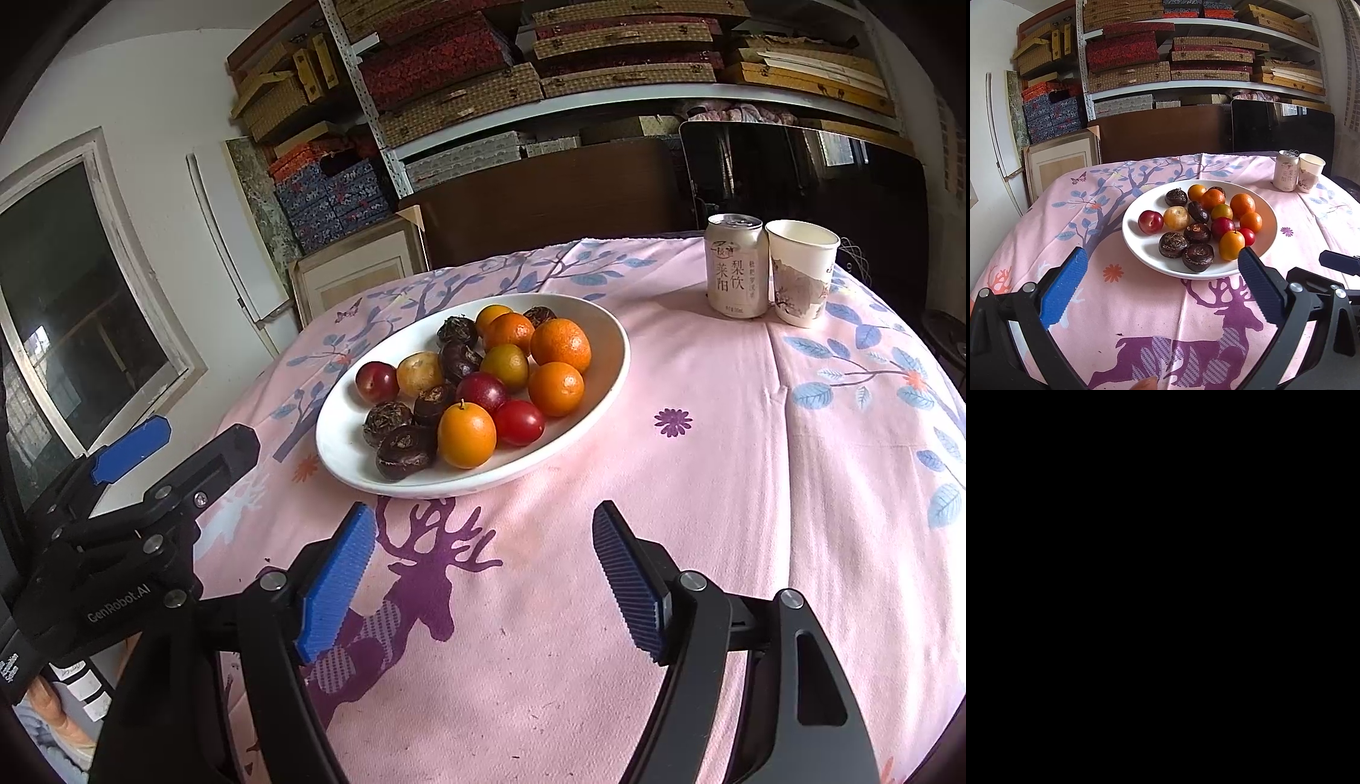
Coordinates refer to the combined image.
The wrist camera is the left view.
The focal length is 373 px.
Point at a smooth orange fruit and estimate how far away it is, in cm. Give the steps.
Position in the image: (466, 435)
Endpoints: (437, 436), (496, 436)
Apparent size = 496 - 437 = 59 px
True size ≈ 3.5 cm
Distance = focal length * true size / apparent size = 373 * 3.5 / 59 = 22.1 cm
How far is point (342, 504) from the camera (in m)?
0.258
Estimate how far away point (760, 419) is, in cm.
19.4
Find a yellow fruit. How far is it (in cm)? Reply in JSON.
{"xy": [420, 373], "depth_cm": 30.0}
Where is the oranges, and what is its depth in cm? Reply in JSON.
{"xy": [558, 345], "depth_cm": 25.3}
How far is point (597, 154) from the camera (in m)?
0.849
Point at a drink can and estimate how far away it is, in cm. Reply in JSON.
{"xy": [735, 266], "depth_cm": 25.0}
